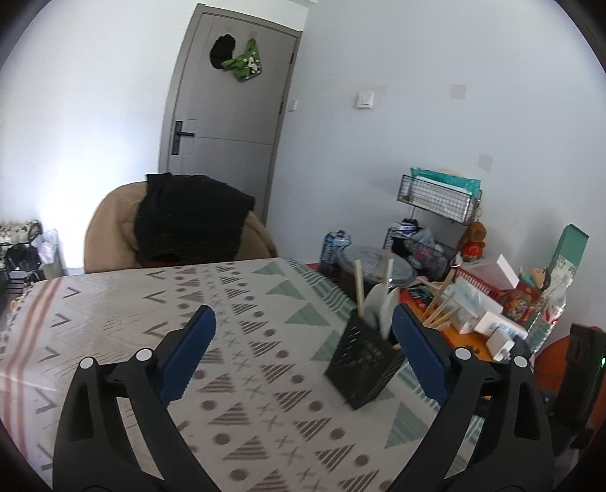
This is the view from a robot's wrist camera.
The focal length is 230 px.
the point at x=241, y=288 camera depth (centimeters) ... 44
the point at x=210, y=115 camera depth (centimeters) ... 133
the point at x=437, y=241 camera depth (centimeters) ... 76
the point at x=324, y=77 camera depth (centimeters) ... 119
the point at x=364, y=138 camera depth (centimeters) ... 102
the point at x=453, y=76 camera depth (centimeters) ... 59
